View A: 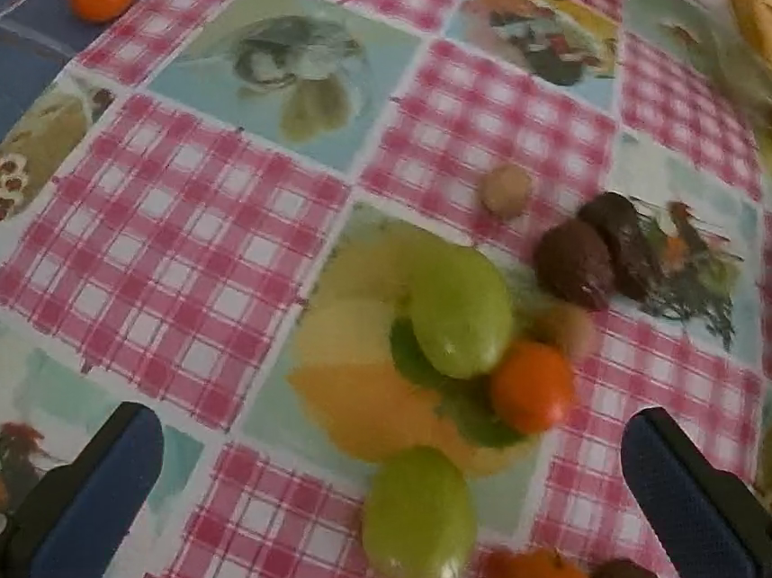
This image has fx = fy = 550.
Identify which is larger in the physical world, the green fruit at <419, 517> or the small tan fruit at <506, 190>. The green fruit.
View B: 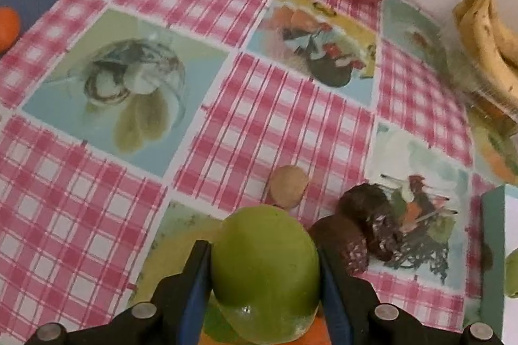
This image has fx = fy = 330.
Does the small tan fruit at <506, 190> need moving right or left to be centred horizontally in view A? Left.
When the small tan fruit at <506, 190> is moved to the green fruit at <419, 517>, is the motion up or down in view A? Down.
